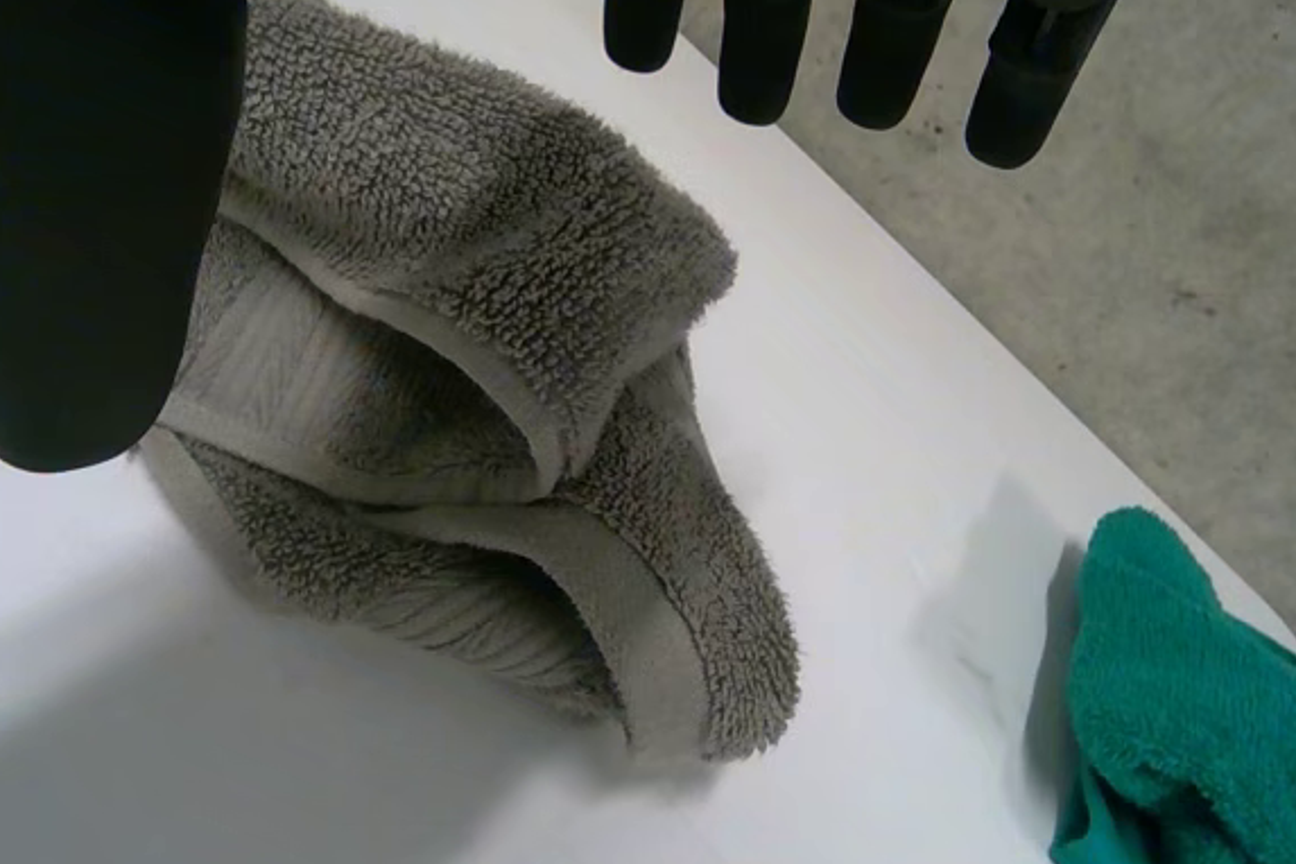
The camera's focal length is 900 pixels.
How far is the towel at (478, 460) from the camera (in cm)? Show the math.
Actual size ≈ 11.7 cm
Edge pixels: (408, 640), (608, 129)
Size in the image = √((608 - 408)² + (640 - 129)²) = 549 px
Depth = focal length · actual size / size in the image = 900 · 11.7 / 549 = 19.2 cm
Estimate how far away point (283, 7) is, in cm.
18.9
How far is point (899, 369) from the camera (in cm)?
49.2
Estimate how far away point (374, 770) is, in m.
0.177
